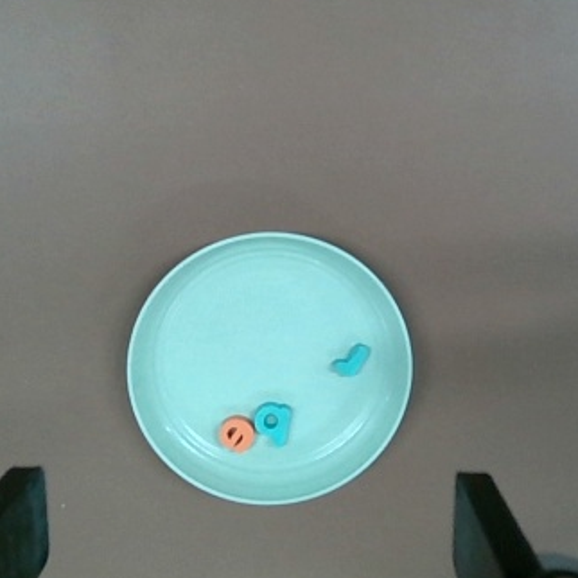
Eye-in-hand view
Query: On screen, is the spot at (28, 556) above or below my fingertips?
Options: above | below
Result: below
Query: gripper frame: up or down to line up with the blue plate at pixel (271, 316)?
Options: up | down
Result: down
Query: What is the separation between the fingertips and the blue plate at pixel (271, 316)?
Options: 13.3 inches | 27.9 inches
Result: 13.3 inches
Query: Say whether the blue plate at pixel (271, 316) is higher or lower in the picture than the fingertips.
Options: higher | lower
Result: higher
